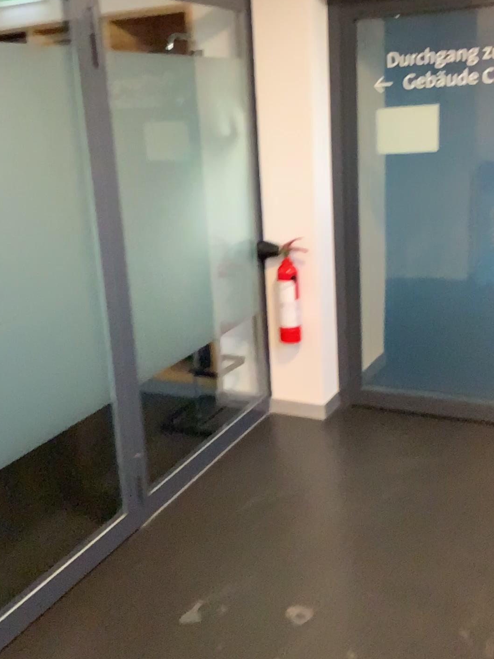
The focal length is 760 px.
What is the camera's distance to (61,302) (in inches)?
98.8

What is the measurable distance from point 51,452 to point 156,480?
728 mm

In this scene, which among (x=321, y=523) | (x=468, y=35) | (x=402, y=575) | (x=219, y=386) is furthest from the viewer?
(x=219, y=386)

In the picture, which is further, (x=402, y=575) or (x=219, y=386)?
(x=219, y=386)

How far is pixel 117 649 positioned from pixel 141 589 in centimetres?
29

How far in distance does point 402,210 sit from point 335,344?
73cm

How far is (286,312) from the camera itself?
378cm

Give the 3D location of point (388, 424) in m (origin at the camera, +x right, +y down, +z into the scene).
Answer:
(0.70, 0.47, 3.77)

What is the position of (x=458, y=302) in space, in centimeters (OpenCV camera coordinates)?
(103, -13, 367)

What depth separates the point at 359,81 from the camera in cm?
393

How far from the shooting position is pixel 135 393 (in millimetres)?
2890

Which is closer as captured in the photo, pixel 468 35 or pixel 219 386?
pixel 468 35

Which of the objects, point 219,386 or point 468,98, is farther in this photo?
point 219,386

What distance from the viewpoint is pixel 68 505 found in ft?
10.5

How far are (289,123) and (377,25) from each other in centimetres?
85

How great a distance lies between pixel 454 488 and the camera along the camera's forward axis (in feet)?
10.2

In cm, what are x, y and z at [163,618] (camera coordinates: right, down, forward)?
(-26, 90, 243)

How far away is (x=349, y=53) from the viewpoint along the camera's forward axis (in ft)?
12.7

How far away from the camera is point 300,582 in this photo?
2.56 metres

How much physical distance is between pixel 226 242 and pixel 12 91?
1.73 metres

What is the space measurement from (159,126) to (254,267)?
1.07 meters

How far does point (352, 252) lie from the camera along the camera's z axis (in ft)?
12.5

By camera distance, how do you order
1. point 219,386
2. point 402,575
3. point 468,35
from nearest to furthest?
point 402,575, point 468,35, point 219,386
